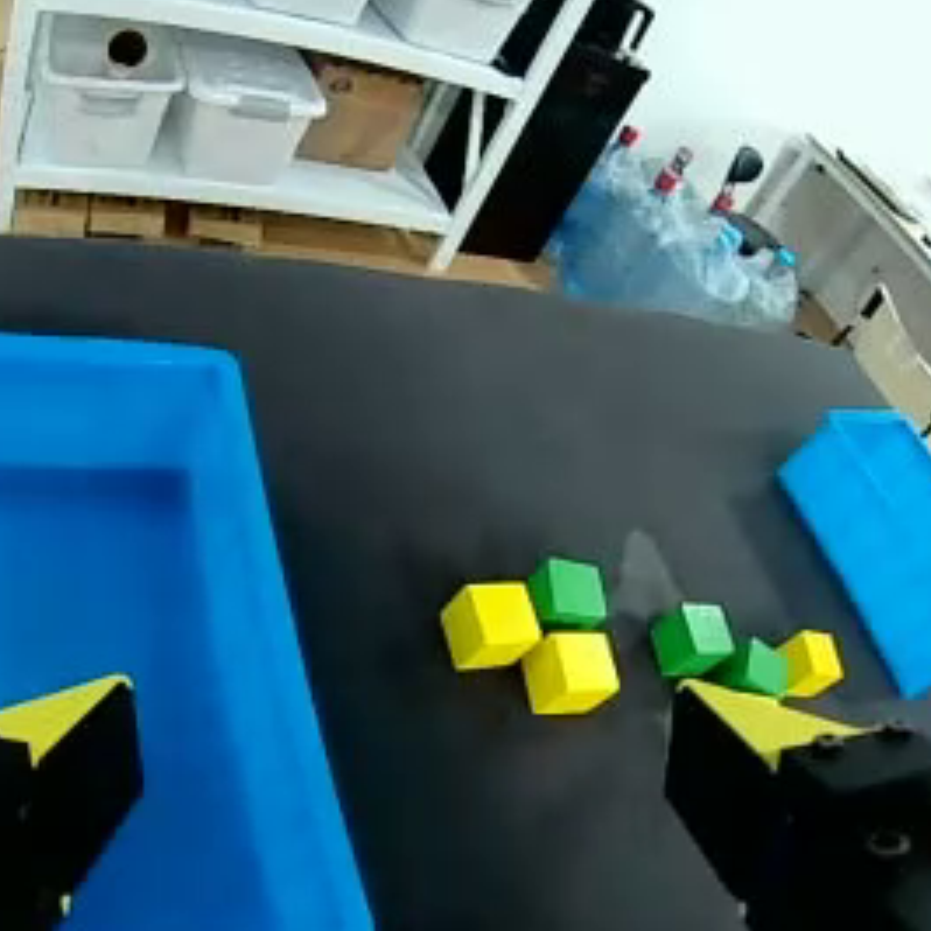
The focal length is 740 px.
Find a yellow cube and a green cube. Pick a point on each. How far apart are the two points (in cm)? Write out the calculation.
Yellow cube: at (488, 624), depth ≈ 31.2 cm
Green cube: at (691, 635), depth ≈ 35.1 cm
Gap across the image ≈ 11.4 cm
Depth gap = 35.1 − 31.2 = 3.9 cm
Straight-line distance = √(gap across the image² + depth gap²) = √(11.4² + 3.9²) = 12.0 cm
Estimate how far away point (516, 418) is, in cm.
45.9
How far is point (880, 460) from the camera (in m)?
0.60
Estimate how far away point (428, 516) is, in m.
0.38
